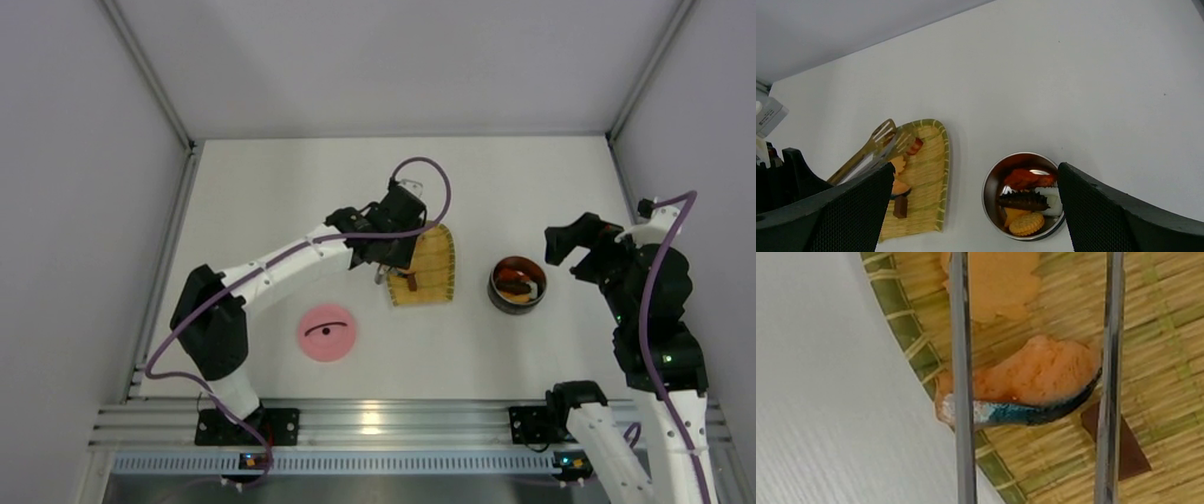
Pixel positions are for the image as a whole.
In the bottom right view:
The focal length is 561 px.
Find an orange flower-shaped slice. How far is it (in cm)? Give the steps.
Position in the image: (991, 268)
Opposite edges: (970, 272), (1035, 269)
Size in pixels = √((1035 − 970)² + (272 − 269)²) = 65 px
Actual size ≈ 2.8 cm
Depth = focal length × actual size / size in pixels = 561 × 2.8 / 65 = 24.2 cm
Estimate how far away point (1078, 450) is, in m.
0.25
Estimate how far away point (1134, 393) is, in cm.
25.3
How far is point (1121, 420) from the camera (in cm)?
25.1
